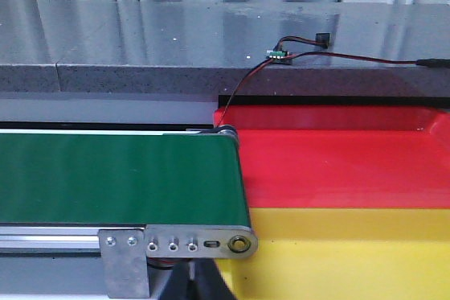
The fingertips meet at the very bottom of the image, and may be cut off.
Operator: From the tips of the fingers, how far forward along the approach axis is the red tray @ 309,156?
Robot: Around 39.7cm.
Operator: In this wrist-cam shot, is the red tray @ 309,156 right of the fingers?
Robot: Yep.
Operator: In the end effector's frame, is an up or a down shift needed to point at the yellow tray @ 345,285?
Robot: Down.
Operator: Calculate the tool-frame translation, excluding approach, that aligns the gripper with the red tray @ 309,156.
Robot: Right: 14.8cm, down: 7.6cm.
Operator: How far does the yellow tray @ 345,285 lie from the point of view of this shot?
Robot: Around 32.5cm.
